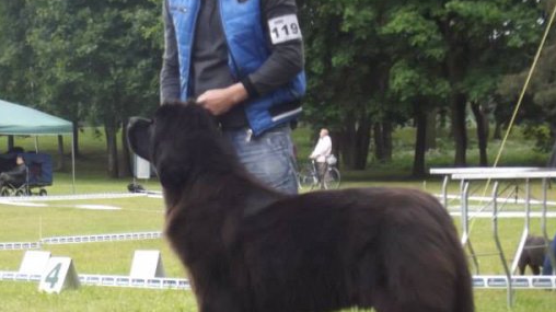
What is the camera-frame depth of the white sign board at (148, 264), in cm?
846.9
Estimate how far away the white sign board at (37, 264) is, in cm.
881.2
